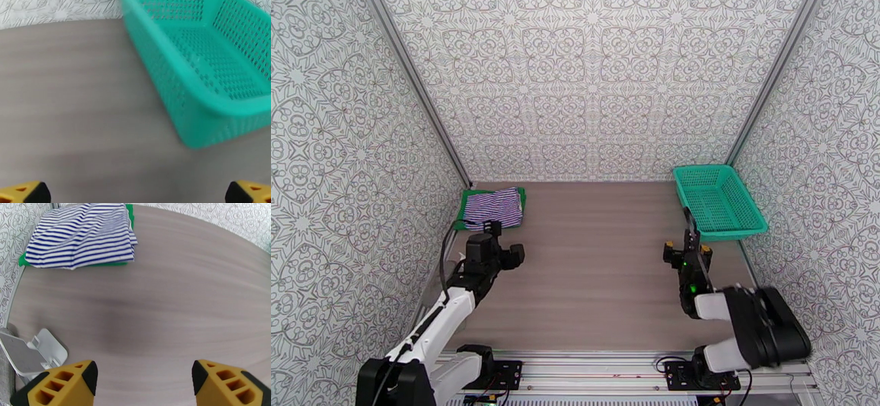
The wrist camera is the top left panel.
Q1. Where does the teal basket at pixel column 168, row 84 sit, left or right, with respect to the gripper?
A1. Right

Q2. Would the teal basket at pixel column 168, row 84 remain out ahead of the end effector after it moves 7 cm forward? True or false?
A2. True

